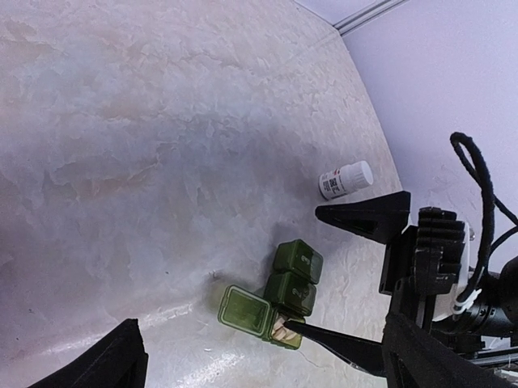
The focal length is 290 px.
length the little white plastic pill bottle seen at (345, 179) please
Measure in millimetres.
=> Around 64mm.
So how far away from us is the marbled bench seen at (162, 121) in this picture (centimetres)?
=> Around 20.2cm.
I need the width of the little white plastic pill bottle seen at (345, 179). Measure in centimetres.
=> Around 3.1cm.
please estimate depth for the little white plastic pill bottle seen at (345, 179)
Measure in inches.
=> Around 12.2in.
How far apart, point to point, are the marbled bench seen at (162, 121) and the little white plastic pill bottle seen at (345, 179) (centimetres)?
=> Around 20.3cm.
